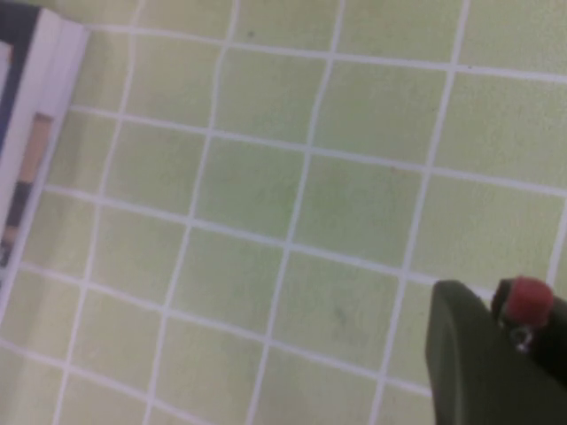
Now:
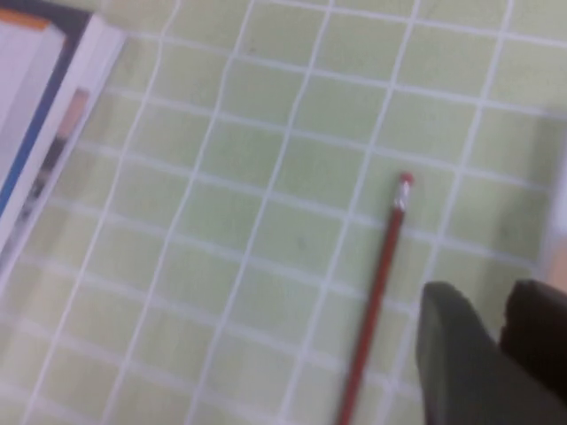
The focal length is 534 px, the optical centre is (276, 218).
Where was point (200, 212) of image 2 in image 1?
[204, 275]
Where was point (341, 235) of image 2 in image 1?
[398, 302]
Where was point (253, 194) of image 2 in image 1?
[270, 247]
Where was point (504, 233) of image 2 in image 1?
out of view
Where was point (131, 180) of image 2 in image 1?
[113, 235]
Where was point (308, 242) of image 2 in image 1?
[352, 311]
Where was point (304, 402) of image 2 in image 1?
out of view
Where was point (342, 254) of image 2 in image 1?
[402, 328]
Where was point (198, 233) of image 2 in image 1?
[205, 303]
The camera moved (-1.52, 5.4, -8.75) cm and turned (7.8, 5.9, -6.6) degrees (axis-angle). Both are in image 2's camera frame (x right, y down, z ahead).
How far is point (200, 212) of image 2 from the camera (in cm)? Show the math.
In image 1: (204, 275)
Lens distortion: small
Without the rotation = (204, 275) rotated by (-7.8, -5.9, 6.6) degrees = (134, 340)
Shift in y = 340 - 212 = 128 px
Pixels from centre = 340 - 218 = 122 px
Depth = (focal length · move down - pixels from centre · move ahead) / shift = (534 · 5.4 - 122 · (-8.75)) / 128 = (2883.6 - (-1067.5)) / 128 = 3951.1 / 128 = 30.9 cm
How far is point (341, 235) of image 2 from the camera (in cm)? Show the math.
In image 1: (398, 302)
Lens distortion: small
Without the rotation = (398, 302) rotated by (-7.8, -5.9, 6.6) degrees = (330, 387)
Shift in y = 387 - 235 = 152 px
Pixels from centre = 387 - 218 = 169 px
Depth = (focal length · move down - pixels from centre · move ahead) / shift = (534 · 5.4 - 169 · (-8.75)) / 152 = (2883.6 - (-1478.75)) / 152 = 4362.35 / 152 = 28.7 cm
